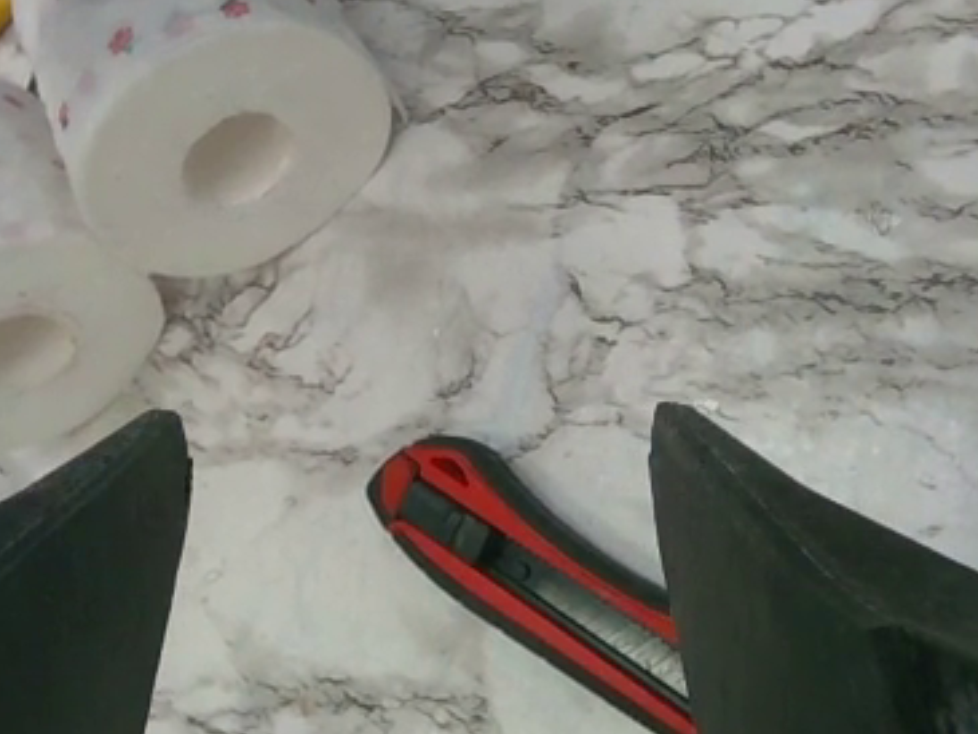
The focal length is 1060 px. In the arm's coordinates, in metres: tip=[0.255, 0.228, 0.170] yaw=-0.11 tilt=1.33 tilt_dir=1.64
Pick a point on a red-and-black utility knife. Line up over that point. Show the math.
Red-and-black utility knife: at (446, 496)
Going straight down, the gripper lands at: (784, 565)
Offset right in the image ≈ -0.091 m
Offset up in the image ≈ 0.026 m
Image right, in the arm's axes = (cos(yaw), sin(yaw)) = (cos(-0.11), sin(-0.11)) = (0.994, -0.110)
Image up, in the arm's axes = (-sin(yaw), cos(yaw)) = (0.110, 0.994)
Move = offset right × image right + offset up × image up = -0.091 × (0.994, -0.110) + 0.026 × (0.110, 0.994) = (-0.088, 0.036) m
New position = tip + move = (0.255, 0.228) + (-0.088, 0.036) = (0.167, 0.264) m
Length of the move = √((-0.088)² + 0.036²) = 0.095 m
Lined up before moving (within 0.02 m)? 0.095 ≥ 0.02, so no
